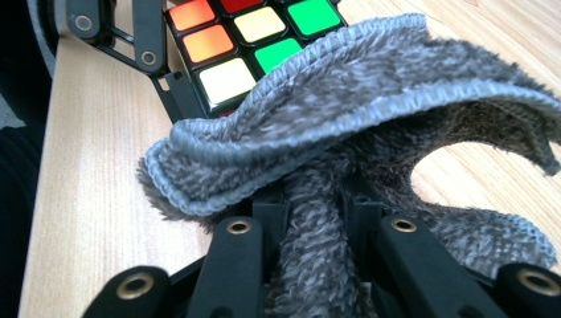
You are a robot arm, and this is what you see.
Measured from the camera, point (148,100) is 20.9 cm away.
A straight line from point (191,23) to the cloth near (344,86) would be 6.5 cm long.
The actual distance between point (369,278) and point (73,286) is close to 14.4 cm.
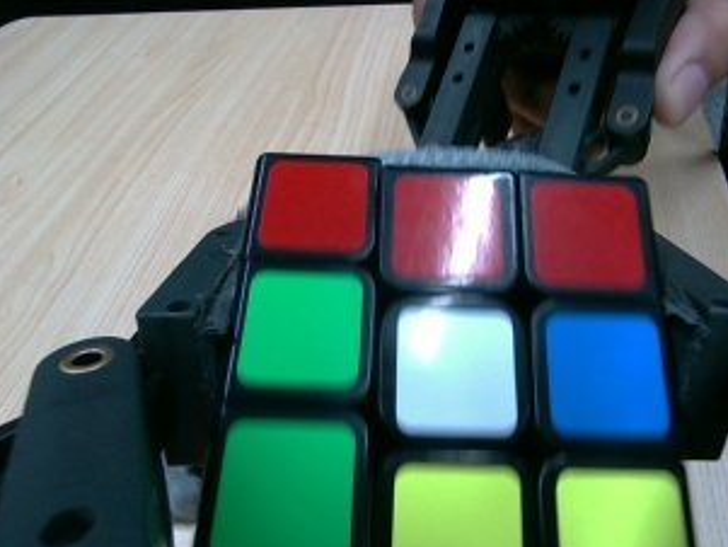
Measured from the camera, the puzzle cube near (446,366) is 7.4 cm away.
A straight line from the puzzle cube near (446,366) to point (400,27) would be 40.3 cm long.
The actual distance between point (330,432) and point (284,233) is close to 3.2 cm.
